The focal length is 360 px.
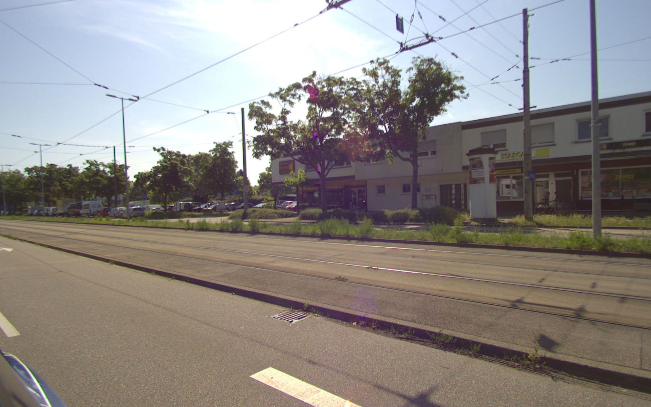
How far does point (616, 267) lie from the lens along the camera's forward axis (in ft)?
23.3

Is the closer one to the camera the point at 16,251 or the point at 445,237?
the point at 445,237

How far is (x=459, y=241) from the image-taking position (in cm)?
1070

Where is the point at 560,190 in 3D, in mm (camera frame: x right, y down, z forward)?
(16957, -933, 26030)

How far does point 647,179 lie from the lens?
85.3 feet

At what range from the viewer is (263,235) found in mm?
16145

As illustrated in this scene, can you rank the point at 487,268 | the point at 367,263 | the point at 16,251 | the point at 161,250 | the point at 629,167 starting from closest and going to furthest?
the point at 487,268
the point at 367,263
the point at 161,250
the point at 16,251
the point at 629,167

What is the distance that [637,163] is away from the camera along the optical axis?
2267cm

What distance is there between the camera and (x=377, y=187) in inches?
1378

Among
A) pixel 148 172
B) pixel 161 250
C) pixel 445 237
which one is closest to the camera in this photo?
pixel 445 237

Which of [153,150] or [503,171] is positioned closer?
[503,171]

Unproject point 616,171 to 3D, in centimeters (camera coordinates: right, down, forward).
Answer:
(2182, -233, 2708)

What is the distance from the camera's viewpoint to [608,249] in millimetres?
8405

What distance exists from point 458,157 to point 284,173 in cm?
1939

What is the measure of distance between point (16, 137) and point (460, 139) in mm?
29376

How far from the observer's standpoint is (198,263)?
910 centimetres

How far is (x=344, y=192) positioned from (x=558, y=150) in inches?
758

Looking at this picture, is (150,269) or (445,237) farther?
(445,237)

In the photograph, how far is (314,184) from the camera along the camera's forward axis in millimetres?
35675

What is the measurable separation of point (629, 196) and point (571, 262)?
2068 centimetres

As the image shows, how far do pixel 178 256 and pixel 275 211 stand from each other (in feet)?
91.1

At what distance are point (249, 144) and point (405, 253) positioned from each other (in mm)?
21665

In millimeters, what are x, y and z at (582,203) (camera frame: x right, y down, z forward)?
(17474, -10, 24515)
